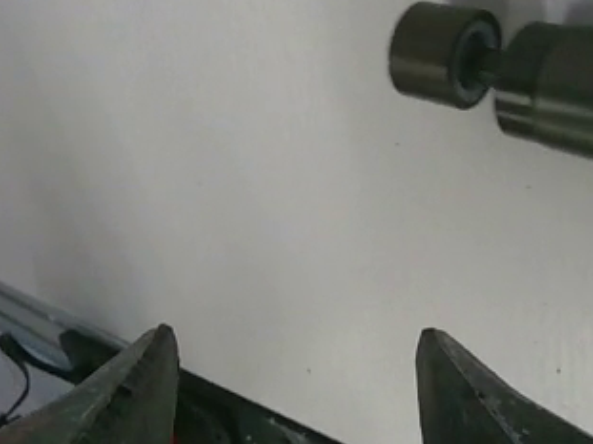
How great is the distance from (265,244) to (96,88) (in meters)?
0.11

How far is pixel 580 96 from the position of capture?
14.4cm

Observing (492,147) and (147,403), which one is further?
(492,147)

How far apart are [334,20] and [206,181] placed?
11.4 cm

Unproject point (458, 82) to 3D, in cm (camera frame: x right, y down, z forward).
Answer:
(3.7, -3.2, 17.2)

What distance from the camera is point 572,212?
18.9 cm

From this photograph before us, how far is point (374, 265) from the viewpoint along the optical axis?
25.8 cm

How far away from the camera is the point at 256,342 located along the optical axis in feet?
1.14

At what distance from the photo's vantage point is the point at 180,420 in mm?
445

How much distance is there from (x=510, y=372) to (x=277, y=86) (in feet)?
0.39

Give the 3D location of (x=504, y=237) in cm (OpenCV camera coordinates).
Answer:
(5.9, 0.4, 20.9)

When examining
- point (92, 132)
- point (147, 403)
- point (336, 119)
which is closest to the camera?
point (147, 403)

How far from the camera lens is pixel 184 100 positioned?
0.29 meters

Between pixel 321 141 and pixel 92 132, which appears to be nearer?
pixel 321 141

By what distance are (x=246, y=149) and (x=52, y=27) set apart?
0.13 metres

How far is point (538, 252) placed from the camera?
20.3 cm

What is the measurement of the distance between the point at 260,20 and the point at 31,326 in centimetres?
44.6

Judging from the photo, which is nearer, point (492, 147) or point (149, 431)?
point (149, 431)

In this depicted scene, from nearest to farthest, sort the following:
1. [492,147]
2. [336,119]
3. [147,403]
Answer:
[147,403] < [492,147] < [336,119]

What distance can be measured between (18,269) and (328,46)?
1.381 feet

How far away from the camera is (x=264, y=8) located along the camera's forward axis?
23.6 cm

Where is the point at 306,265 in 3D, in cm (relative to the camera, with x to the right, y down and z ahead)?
(0.4, 1.7, 28.8)

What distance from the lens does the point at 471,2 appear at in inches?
7.15
